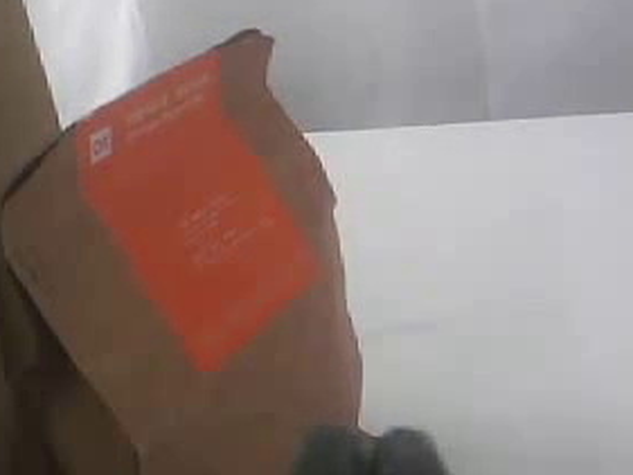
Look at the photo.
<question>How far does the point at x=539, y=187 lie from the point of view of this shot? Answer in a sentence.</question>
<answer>The point at x=539, y=187 is at a depth of 64.9 cm.</answer>
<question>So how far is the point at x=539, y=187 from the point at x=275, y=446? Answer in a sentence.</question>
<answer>Taking depth into account, the point at x=539, y=187 and the point at x=275, y=446 are 33.4 cm apart.</answer>
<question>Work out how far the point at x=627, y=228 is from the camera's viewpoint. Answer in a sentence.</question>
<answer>The picture puts the point at x=627, y=228 at a depth of 59.0 cm.</answer>
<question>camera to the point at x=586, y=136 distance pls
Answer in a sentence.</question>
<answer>Looking through the camera, the point at x=586, y=136 is about 70.7 cm away.</answer>
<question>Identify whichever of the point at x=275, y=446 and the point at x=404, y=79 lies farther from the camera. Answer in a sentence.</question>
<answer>Comparing the point at x=275, y=446 with the point at x=404, y=79, the object at greater depth is the point at x=404, y=79.</answer>
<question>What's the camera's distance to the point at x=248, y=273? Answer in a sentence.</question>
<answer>From the lens, the point at x=248, y=273 is about 35.8 cm away.</answer>
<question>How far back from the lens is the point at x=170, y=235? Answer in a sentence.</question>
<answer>From where the picture was taken, the point at x=170, y=235 is about 33.7 cm away.</answer>
